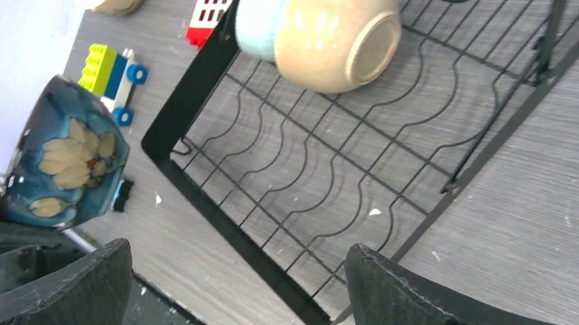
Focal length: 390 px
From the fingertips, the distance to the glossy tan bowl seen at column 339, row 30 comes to 22.0 cm.
